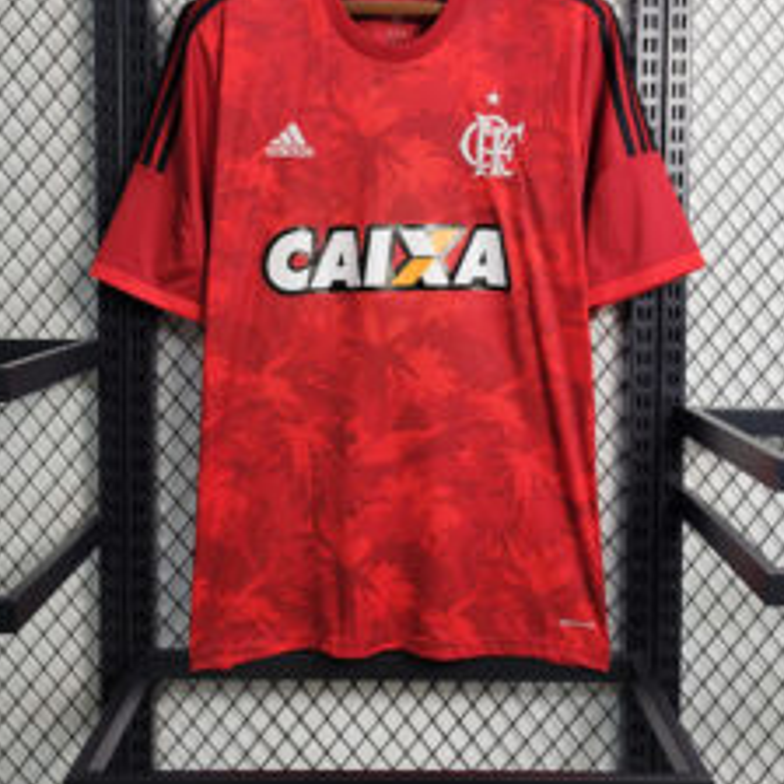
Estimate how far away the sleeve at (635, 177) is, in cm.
111.0
